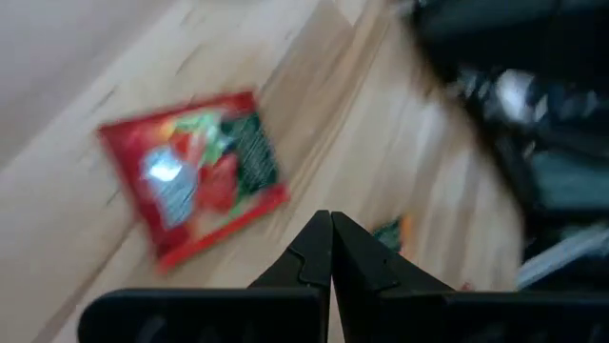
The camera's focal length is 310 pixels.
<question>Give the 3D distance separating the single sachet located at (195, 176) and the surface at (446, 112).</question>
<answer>11.4 inches</answer>
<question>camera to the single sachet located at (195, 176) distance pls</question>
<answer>5.8 inches</answer>
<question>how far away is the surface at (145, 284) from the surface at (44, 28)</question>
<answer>4.2 inches</answer>
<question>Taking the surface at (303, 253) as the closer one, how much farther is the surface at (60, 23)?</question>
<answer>1.7 inches</answer>
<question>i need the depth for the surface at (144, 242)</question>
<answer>5.1 inches</answer>
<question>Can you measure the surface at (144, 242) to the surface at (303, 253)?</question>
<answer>3.5 inches</answer>
